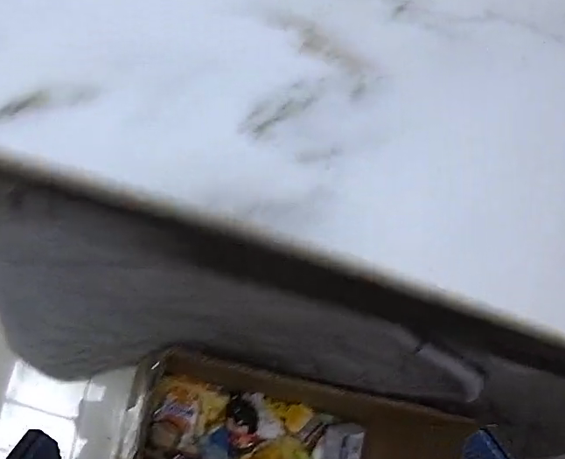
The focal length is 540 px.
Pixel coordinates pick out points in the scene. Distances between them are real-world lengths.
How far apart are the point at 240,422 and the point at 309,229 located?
2.101 ft

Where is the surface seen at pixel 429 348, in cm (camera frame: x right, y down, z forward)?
(8.2, 6.4, 28.6)

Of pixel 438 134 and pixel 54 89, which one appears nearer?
pixel 54 89

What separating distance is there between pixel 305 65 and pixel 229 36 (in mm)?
33

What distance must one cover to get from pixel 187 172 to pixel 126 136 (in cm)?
2.5

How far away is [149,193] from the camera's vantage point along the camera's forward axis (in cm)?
17.6

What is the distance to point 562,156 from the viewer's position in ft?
0.862

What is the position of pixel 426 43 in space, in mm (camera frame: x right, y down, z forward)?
(70, -93, 248)

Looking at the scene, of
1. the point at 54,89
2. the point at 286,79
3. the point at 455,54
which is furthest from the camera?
the point at 455,54

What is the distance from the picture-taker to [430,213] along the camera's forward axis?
0.701 feet

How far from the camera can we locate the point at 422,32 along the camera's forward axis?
250mm

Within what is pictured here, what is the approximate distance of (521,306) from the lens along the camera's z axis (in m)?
0.218

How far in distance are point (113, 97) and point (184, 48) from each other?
0.036 m

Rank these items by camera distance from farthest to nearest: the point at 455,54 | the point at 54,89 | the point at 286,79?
the point at 455,54
the point at 286,79
the point at 54,89

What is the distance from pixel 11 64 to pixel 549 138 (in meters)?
0.257

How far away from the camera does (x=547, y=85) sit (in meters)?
0.280

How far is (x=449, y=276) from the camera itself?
207 millimetres

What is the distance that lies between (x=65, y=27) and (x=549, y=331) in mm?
240

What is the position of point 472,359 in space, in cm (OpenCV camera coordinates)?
(11.1, 7.4, 29.4)

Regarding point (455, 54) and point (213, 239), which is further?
point (455, 54)

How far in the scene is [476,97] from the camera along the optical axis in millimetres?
249

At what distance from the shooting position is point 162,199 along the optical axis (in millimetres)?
177
